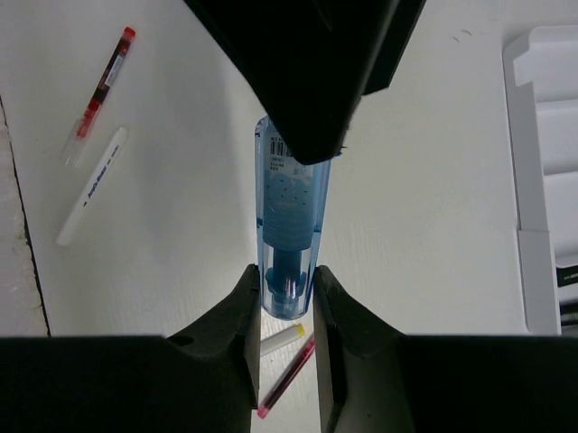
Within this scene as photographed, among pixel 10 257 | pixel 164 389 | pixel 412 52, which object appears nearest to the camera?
pixel 164 389

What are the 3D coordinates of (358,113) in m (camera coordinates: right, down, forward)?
(0.068, -0.115, 0.379)

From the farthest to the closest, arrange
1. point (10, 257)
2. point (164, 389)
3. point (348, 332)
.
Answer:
point (10, 257)
point (348, 332)
point (164, 389)

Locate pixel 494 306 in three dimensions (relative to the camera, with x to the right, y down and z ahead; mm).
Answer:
(236, 102, 418)

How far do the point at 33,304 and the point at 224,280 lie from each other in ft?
0.570

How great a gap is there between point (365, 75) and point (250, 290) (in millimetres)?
72

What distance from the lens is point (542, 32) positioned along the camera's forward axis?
0.387m

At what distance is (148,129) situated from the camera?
1.115ft

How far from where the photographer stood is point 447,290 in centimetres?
40.6

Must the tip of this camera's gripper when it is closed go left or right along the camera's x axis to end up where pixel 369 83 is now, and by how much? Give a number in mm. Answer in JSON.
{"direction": "right", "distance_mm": 32}

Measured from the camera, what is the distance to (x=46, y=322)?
1.078 feet

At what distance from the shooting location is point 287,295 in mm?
141

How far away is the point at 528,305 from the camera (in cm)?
41.9

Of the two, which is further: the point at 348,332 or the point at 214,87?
the point at 214,87

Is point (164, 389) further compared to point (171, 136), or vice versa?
point (171, 136)

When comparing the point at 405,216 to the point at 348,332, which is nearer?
the point at 348,332

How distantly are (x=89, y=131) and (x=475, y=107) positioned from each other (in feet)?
1.341

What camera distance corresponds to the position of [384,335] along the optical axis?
78mm

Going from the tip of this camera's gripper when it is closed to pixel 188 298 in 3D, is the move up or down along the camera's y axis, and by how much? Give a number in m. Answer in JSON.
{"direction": "down", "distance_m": 0.055}

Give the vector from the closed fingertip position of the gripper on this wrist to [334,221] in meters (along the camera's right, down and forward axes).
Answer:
(0.044, -0.021, 0.229)

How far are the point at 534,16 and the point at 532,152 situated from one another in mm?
170

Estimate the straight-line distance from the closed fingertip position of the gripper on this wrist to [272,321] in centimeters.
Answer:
23.6

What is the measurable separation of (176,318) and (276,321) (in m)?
0.100

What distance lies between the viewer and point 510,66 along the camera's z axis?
1.309 feet

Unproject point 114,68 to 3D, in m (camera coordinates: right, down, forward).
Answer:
(-0.169, -0.143, 0.328)

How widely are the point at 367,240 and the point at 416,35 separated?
23.3cm

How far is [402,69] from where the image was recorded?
1.267ft
